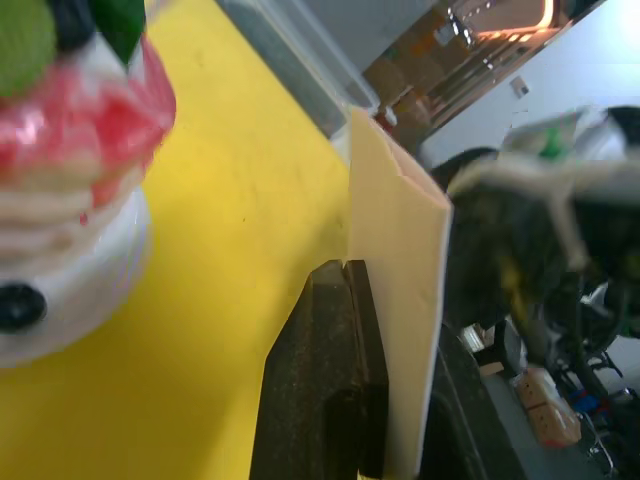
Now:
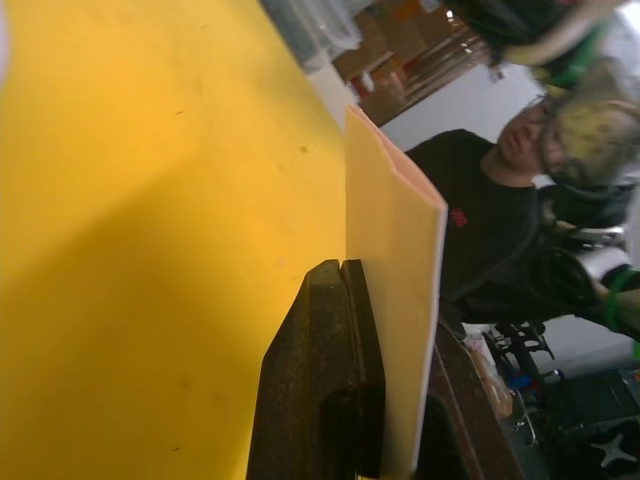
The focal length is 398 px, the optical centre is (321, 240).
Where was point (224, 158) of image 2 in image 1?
[273, 257]
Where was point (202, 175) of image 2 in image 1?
[257, 280]
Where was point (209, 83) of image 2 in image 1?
[254, 187]
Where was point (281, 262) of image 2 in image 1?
hidden
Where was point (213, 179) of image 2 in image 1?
[266, 280]
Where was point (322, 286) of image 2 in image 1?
on the gripper
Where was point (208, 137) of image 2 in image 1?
[258, 241]
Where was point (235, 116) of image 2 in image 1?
[278, 211]
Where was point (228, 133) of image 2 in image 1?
[274, 231]
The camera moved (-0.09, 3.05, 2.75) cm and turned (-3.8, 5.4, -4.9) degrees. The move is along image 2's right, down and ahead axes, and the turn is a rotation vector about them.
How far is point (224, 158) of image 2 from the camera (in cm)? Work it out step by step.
Match in image 1: (273, 257)
Lens distortion: small
Without the rotation = (273, 257) rotated by (3.8, -5.4, 4.9) degrees = (234, 225)
Shift in y = 225 − 158 = 67 px
Pixels from centre = 225 − 240 = -15 px
Depth = (focal length × move down − pixels from centre × move ahead) / shift = (398 × 3.05 − (-15) × 2.75) / 67 = (1213.9 − (-41.25)) / 67 = 1255.15 / 67 = 18.7 cm
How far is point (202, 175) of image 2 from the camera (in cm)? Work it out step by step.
Match in image 1: (257, 280)
Lens distortion: small
Without the rotation = (257, 280) rotated by (3.8, -5.4, 4.9) degrees = (216, 247)
Shift in y = 247 − 175 = 72 px
Pixels from centre = 247 − 240 = 7 px
Depth = (focal length × move down − pixels from centre × move ahead) / shift = (398 × 3.05 − 7 × 2.75) / 72 = (1213.9 − 19.25) / 72 = 1194.65 / 72 = 16.6 cm
